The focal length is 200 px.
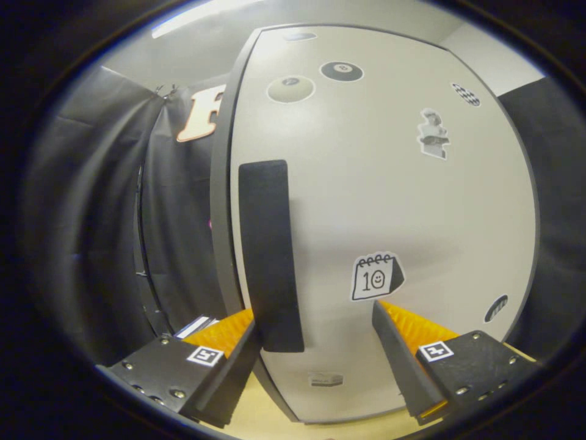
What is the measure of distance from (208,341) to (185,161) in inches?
29.76

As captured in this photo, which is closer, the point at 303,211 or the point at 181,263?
the point at 303,211

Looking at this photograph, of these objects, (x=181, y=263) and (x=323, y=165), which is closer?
(x=323, y=165)

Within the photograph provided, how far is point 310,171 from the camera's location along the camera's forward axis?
5.63 inches

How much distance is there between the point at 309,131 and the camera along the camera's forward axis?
145 mm

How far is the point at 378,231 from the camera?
0.449 feet

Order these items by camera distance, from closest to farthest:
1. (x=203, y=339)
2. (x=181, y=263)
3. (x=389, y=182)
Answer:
(x=203, y=339), (x=389, y=182), (x=181, y=263)

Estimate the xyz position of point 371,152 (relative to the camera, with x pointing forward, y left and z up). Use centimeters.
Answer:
(14.0, -6.0, 6.2)

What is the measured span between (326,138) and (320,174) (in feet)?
0.12

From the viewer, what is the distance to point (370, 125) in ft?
0.46

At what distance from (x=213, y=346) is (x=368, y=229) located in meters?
0.13

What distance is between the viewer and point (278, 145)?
5.75 inches

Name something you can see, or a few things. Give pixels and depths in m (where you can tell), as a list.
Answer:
- calendar (376, 277)
- pale wooden bench (259, 418)
- dark handle strip (270, 256)
- cabinet door (390, 208): 0.137 m

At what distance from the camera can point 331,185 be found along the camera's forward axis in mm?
141

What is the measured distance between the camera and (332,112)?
0.14 metres

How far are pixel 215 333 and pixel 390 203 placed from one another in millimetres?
158

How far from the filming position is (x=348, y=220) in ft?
0.46

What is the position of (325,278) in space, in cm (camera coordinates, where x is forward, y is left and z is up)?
(13.8, -2.3, -4.9)
